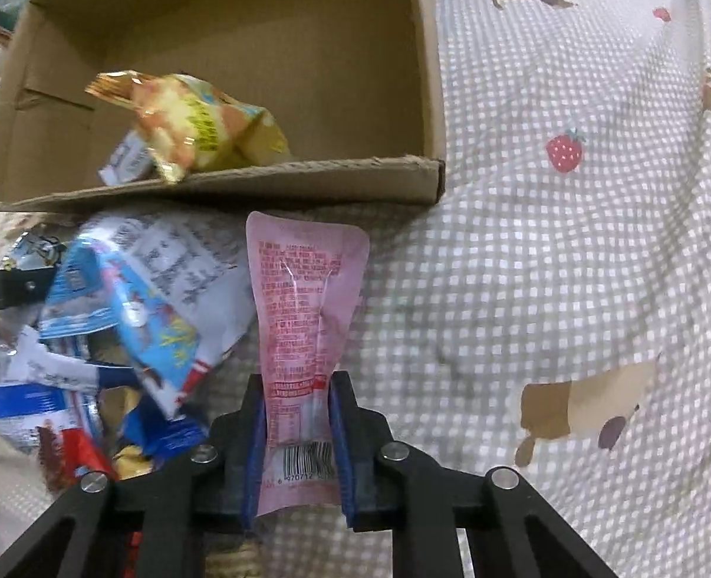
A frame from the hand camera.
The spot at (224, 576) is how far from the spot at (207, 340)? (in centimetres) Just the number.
12.0
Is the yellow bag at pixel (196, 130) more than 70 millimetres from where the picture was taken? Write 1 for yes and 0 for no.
1
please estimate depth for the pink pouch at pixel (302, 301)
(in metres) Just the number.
0.114
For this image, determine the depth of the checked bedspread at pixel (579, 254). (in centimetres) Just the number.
14.3
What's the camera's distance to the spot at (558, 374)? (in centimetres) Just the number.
13.1
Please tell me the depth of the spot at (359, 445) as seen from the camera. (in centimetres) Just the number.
8.2
